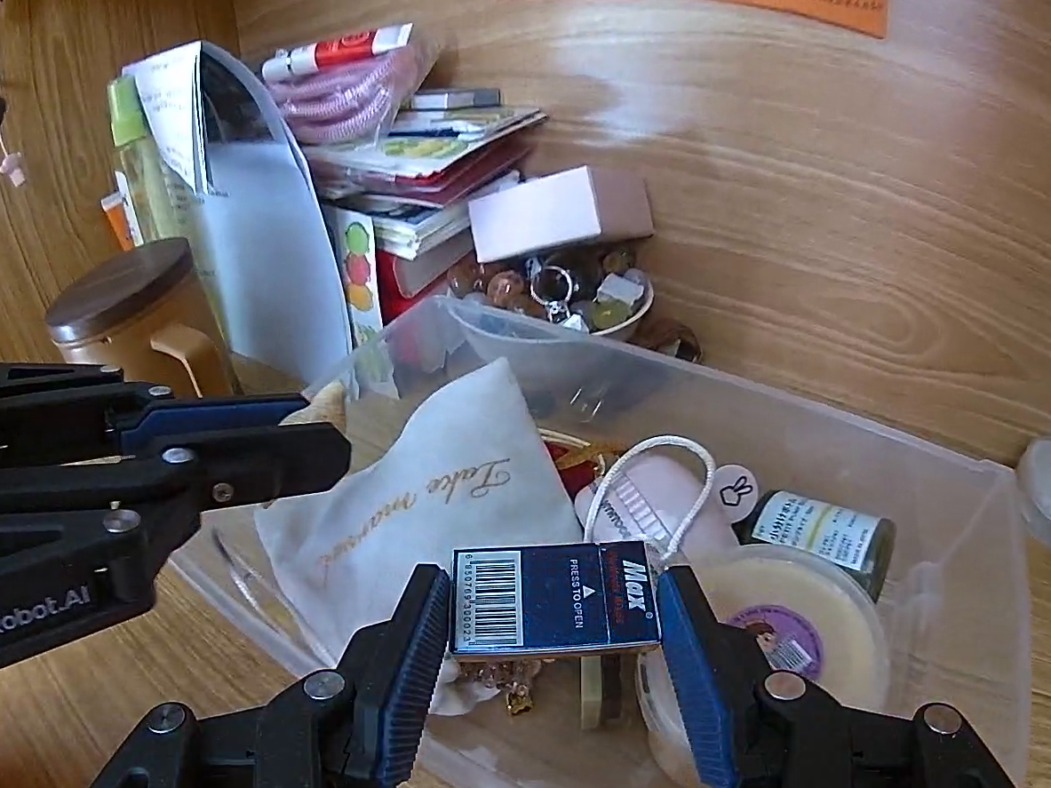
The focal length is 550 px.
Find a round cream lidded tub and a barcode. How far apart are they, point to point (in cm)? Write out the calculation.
Round cream lidded tub: at (815, 619), depth ≈ 12.9 cm
Barcode: at (490, 601), depth ≈ 12.1 cm
Gap in the image plane ≈ 8.5 cm
Depth gap = 12.9 - 12.1 = 0.8 cm
Distance = √(gap in the image plane² + depth gap²) = √(8.5² + 0.8²) = 8.5 cm
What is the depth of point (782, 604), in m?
0.134
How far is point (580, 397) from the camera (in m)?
0.241
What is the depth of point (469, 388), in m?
0.189
